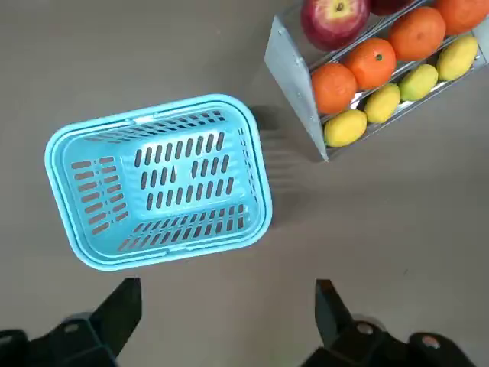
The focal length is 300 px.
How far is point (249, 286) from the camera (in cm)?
66.4
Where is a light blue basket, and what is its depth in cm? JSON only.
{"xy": [163, 183], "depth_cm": 62.4}
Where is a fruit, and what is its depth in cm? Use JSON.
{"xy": [416, 34], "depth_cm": 42.2}
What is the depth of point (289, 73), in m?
0.454
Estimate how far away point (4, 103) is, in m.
0.600
